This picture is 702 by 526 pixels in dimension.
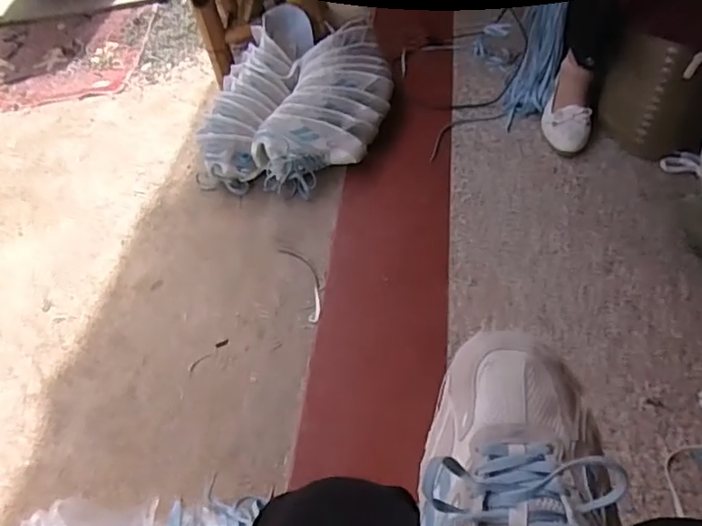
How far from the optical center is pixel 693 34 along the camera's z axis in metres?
1.025

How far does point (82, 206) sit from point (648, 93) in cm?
119.7

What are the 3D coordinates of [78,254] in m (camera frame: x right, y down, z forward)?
(-0.562, -0.018, 1.267)

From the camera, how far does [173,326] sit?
3.608 feet

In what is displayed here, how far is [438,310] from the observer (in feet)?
3.373

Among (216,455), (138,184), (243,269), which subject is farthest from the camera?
(138,184)

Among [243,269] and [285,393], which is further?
[243,269]

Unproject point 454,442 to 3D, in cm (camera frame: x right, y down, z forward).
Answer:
(7.3, 12.5, 43.0)

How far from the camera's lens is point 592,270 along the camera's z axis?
104.8 centimetres

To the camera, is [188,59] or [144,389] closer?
[144,389]

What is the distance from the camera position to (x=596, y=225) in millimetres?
1114

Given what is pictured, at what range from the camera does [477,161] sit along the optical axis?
1237 millimetres

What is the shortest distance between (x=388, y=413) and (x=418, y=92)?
76.1 centimetres

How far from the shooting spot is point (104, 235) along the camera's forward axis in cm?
130.0

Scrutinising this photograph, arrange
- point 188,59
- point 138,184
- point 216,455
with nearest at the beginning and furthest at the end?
point 216,455 < point 138,184 < point 188,59

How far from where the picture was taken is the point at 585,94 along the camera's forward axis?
1253 mm

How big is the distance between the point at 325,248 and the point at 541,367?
74.1 cm

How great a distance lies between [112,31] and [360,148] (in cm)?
111.4

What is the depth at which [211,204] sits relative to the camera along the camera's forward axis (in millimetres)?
1302

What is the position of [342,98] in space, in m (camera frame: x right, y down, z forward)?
(-0.017, -0.333, 1.243)

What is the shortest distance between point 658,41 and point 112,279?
1.102 m

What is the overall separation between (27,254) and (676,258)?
125.7 cm

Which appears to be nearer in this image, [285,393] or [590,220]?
[285,393]
